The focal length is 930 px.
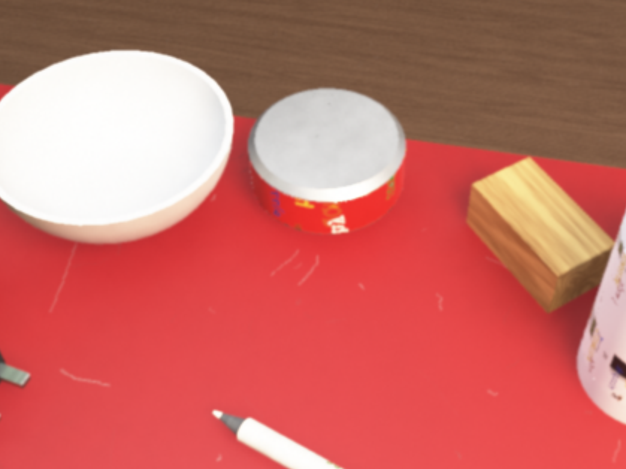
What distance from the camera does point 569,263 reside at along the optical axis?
445 mm

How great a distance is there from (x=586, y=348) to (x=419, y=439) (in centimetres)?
8.9

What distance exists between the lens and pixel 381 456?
42.1 centimetres

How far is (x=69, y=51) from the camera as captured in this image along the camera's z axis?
2.072 metres

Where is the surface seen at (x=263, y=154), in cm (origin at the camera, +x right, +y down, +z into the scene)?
(-2.6, -4.2, 49.5)

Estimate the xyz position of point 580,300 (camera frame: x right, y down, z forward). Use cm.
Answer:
(13.8, 3.4, 47.1)

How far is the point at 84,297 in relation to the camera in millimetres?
483

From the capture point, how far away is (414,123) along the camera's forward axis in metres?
1.904

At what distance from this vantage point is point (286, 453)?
413 mm

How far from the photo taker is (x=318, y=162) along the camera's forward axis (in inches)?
19.30

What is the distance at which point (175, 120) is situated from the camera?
540 millimetres

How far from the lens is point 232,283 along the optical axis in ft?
1.594

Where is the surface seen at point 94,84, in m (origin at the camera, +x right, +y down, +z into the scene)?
(-0.122, -0.085, 0.539)
